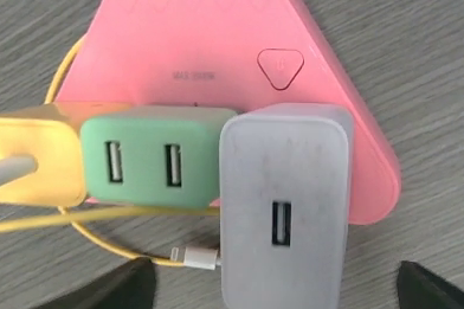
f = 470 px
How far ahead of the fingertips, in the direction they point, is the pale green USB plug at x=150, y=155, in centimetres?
1.4
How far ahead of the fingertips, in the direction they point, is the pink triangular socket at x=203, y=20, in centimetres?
7.0
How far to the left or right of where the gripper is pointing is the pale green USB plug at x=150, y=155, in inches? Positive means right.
-1.3
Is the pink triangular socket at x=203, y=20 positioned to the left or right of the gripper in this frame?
left
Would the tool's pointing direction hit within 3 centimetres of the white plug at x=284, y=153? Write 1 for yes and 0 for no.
0
